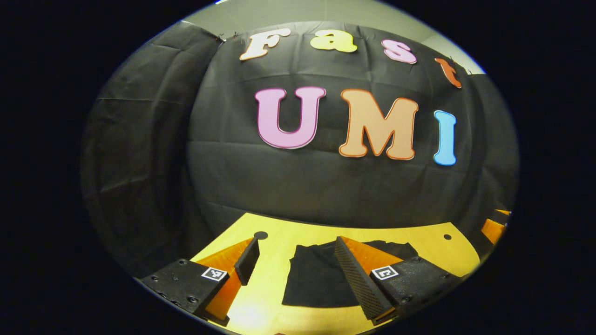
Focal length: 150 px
camera to the spot at pixel 330,160 distance pls -> 57.7cm
Looking at this photo, would you say the wooden table located at 288,232 is nearer to the camera than the black cloth wall located at 326,186? -> yes
Estimate the camera's range to the spot at pixel 370,153. -> 53.5cm
How far does the camera sit from the black garment located at 321,279? -> 26.1cm
